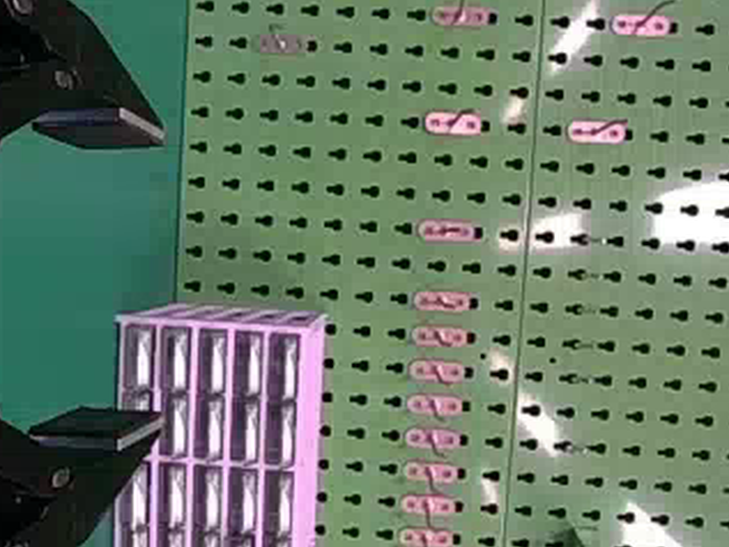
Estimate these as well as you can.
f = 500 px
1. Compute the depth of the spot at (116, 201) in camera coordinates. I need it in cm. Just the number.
55.6
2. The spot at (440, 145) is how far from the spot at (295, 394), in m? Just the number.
0.389
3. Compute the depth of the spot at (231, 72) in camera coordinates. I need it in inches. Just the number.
27.8
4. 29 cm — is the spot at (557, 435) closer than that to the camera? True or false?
false
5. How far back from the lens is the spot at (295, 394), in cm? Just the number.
55.6
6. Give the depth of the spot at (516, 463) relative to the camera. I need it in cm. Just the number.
70.5
